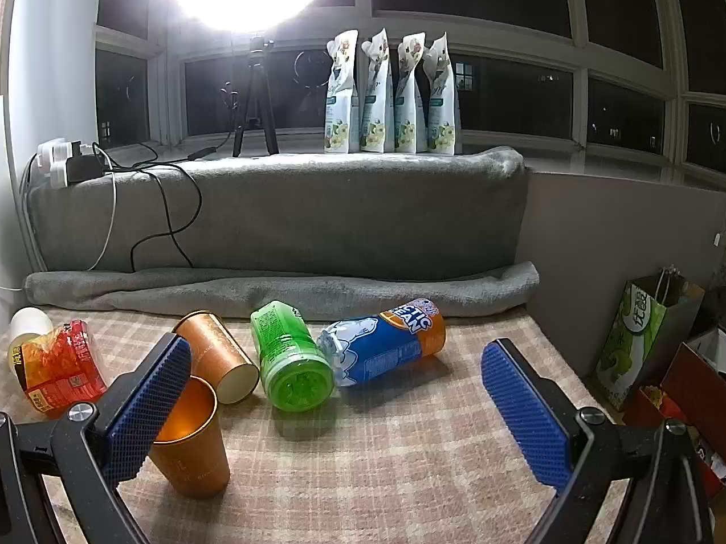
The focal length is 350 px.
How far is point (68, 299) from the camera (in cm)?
44.2
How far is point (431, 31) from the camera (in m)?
1.016
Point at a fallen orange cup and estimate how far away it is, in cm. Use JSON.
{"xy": [218, 352], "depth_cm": 30.0}
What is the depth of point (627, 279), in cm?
48.4
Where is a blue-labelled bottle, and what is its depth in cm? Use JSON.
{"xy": [383, 347], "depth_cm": 31.6}
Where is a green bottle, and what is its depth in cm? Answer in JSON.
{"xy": [292, 358], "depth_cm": 28.1}
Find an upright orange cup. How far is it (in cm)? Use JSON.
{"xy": [195, 455], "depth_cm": 18.1}
